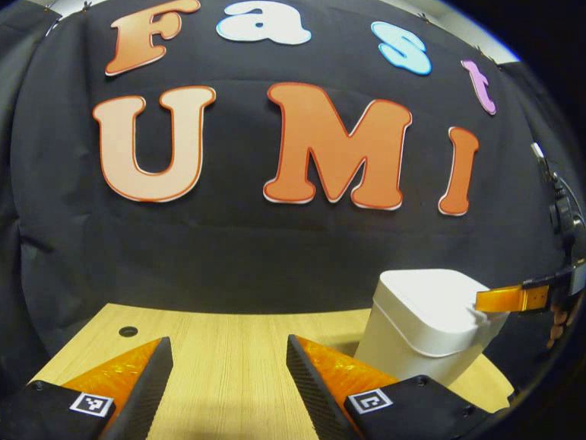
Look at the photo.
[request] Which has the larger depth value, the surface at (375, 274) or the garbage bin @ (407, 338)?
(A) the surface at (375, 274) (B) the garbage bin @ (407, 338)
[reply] (A) the surface at (375, 274)
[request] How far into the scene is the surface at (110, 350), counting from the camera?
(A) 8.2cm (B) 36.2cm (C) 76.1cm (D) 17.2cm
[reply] (B) 36.2cm
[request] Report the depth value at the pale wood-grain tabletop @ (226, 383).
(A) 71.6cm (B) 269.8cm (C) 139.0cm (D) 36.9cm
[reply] (D) 36.9cm
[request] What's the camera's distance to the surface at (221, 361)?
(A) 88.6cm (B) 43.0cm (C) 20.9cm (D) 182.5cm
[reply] (B) 43.0cm
